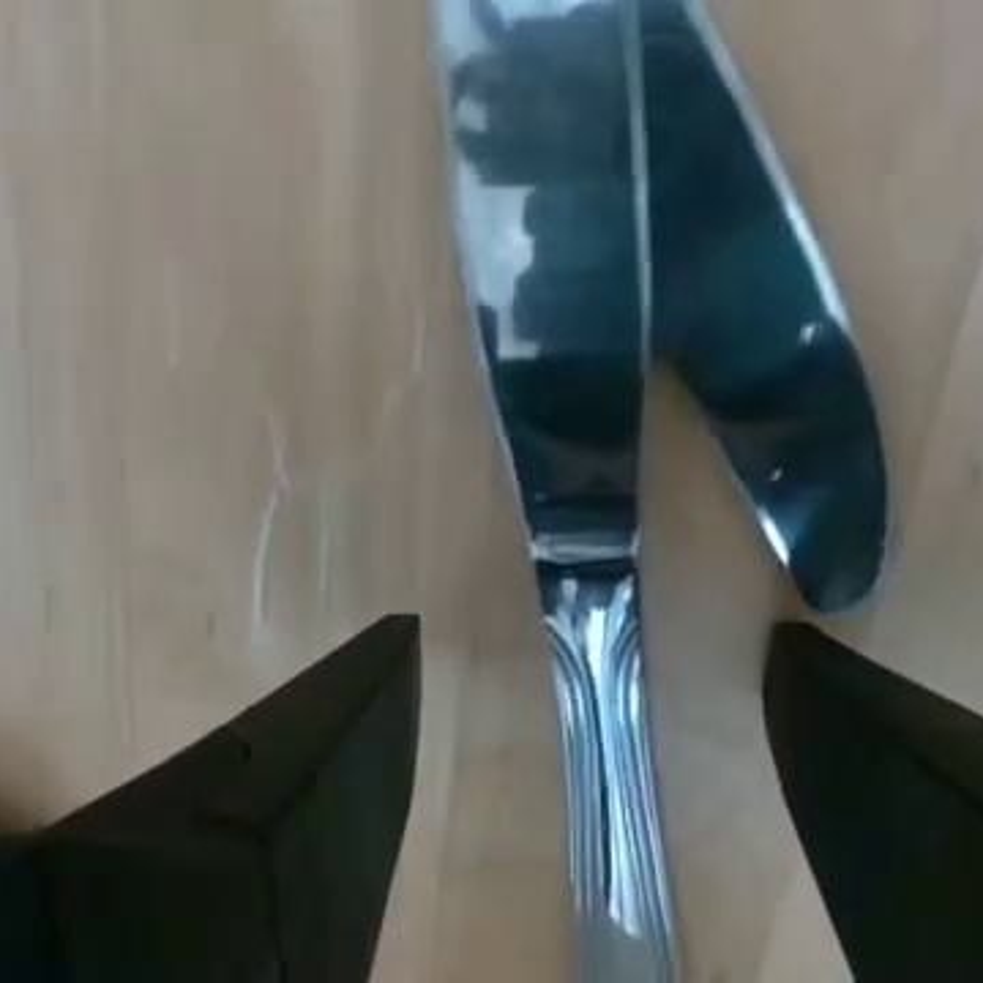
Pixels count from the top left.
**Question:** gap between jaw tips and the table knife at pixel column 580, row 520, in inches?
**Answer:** 1.5 in

